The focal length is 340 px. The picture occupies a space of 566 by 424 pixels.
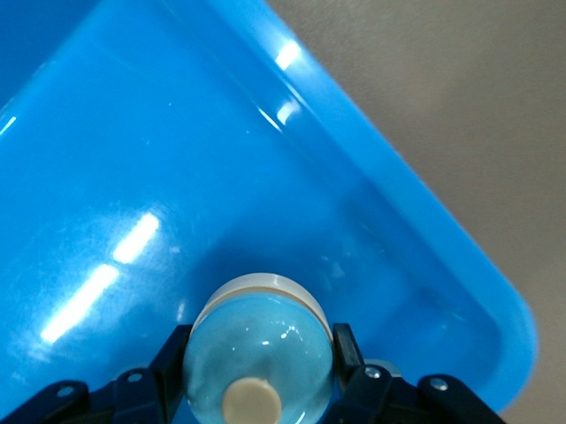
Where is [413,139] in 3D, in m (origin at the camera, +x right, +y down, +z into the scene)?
(0.060, -0.035, 0.158)

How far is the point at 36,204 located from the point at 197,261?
0.257 ft

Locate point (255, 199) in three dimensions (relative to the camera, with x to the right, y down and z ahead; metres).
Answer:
(-0.014, -0.007, 0.159)

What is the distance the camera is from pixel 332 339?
13.6cm

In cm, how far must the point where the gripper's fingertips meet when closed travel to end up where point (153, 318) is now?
5.5

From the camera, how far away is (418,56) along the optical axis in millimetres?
152

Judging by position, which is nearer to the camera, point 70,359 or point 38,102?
point 38,102

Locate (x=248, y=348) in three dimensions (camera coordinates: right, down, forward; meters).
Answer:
(-0.012, 0.044, 0.112)

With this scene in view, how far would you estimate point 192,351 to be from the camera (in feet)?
0.396

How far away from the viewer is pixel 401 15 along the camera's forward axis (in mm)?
149

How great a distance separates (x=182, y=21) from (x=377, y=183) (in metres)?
0.105

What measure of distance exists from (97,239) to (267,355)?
101 millimetres

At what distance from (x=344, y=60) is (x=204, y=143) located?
73mm

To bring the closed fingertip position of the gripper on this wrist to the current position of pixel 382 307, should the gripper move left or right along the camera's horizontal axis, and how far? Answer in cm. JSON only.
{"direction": "right", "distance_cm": 5.9}

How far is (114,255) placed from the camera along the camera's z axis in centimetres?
16.1

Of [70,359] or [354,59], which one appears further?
[70,359]

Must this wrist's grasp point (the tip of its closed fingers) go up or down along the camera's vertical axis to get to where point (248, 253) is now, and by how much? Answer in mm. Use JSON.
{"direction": "up", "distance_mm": 41}

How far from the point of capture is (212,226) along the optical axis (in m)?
0.161

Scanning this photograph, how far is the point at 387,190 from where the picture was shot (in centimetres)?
13.1

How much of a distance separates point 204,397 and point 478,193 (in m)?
0.148

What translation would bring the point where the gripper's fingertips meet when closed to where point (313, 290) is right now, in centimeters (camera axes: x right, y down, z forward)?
(2.5, -2.2, 0.3)

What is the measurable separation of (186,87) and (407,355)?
164 millimetres

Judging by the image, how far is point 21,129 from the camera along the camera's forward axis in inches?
5.93

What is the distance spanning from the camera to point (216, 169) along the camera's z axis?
156 mm
